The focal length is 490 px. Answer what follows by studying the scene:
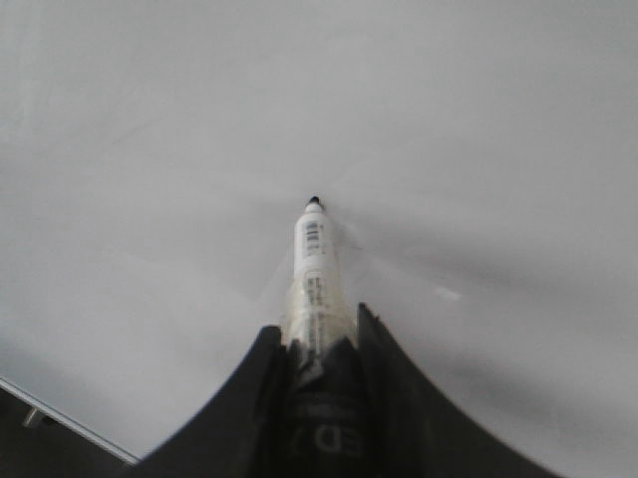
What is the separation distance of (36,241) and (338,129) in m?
0.24

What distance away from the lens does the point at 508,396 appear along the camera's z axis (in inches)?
8.36

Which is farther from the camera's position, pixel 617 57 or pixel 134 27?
pixel 134 27

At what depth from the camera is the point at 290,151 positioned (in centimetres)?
20.2

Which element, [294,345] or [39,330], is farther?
[39,330]

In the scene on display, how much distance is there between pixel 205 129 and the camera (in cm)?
21.7

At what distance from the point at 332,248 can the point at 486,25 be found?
0.09 metres

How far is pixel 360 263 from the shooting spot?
0.21 metres

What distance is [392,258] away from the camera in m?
0.21

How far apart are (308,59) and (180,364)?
22.7 centimetres

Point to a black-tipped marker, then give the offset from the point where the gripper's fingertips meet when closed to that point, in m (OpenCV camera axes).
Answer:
(312, 269), offset (-0.004, -0.020, 0.025)

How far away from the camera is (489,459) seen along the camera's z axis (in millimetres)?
64

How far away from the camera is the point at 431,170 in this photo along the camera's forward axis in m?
0.18

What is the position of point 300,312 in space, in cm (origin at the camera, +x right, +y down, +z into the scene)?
(-0.4, 2.1, 11.9)

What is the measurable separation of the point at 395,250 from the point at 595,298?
0.07m

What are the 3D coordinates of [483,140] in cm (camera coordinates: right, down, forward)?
(5.7, -3.0, 16.8)

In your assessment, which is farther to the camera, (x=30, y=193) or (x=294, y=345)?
(x=30, y=193)

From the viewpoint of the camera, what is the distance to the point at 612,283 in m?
0.17
